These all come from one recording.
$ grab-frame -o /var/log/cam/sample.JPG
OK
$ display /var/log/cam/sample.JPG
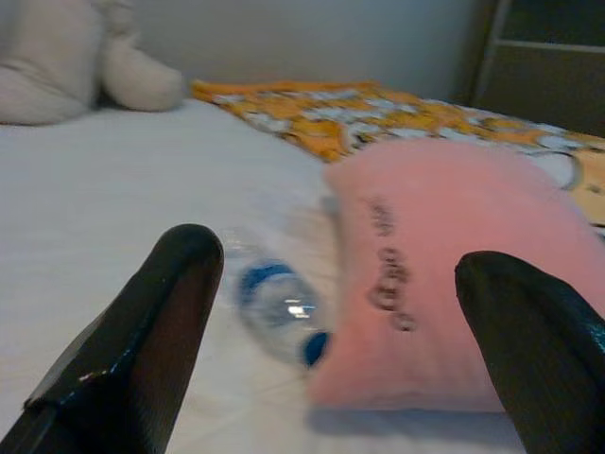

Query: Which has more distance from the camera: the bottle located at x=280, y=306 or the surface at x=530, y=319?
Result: The bottle located at x=280, y=306.
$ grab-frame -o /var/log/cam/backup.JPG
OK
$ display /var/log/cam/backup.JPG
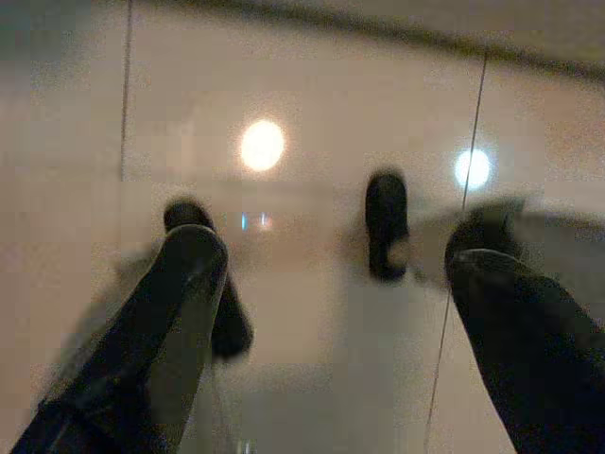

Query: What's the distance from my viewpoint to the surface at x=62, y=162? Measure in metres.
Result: Roughly 0.541 m.
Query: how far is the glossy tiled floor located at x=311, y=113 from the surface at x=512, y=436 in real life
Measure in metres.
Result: Roughly 0.553 m.
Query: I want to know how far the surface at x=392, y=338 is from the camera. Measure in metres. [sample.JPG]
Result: Roughly 0.250 m.
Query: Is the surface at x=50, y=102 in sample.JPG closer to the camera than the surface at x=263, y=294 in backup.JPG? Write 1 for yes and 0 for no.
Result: 0
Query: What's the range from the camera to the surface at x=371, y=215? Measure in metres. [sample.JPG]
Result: Roughly 0.336 m.
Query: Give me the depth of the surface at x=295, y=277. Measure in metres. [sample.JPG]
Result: Roughly 0.355 m.
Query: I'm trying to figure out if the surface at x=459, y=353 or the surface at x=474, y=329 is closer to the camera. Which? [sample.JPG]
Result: The surface at x=474, y=329.
